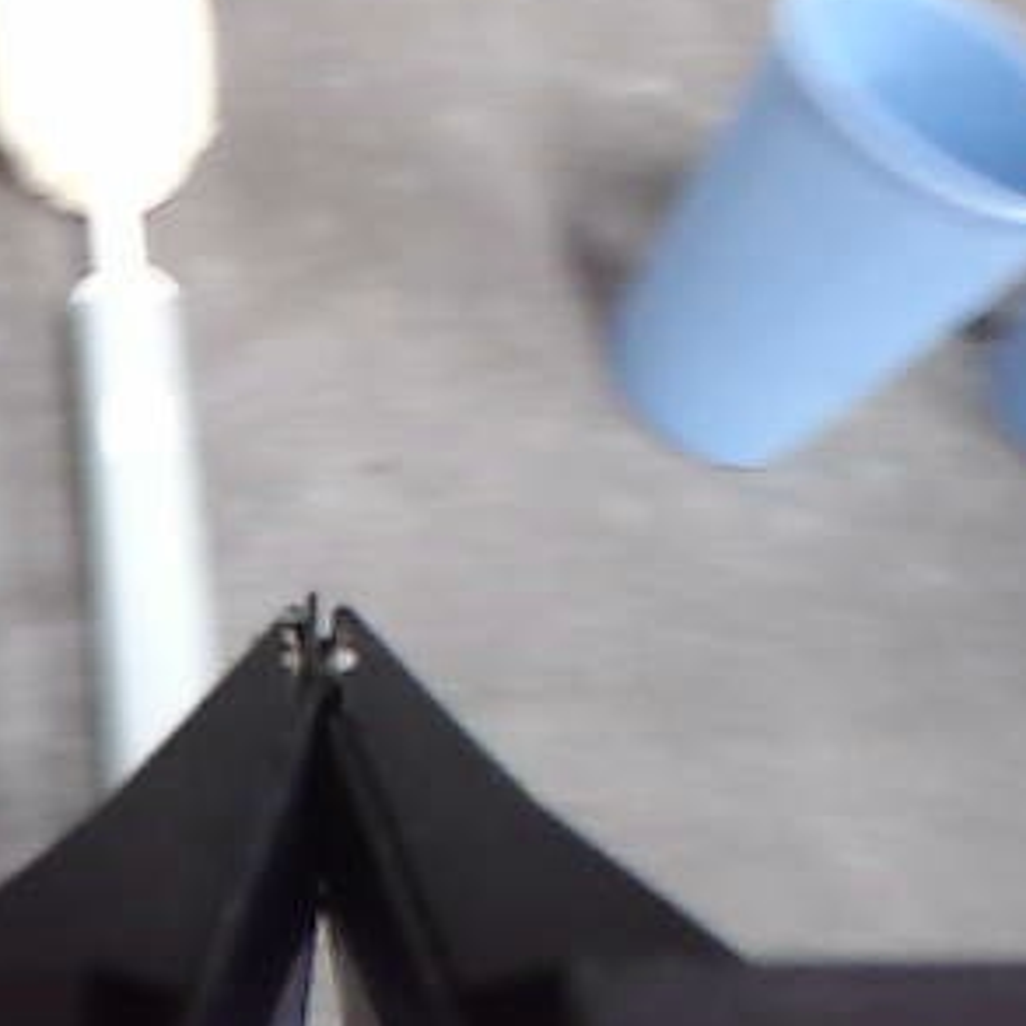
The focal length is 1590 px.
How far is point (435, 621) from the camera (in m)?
0.342
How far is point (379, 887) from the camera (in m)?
0.092
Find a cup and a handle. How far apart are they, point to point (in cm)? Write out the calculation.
Cup: pixel (908, 155), depth: about 33.7 cm
Handle: pixel (145, 569), depth: about 30.9 cm
Difference across the image: about 17.9 cm
Depth difference = 33.7 - 30.9 = 2.8 cm
Straight-line distance = sqrt(difference across the image^2 + depth difference^2) = sqrt(17.9^2 + 2.8^2) = 18.1 cm
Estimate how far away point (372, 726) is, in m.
0.106
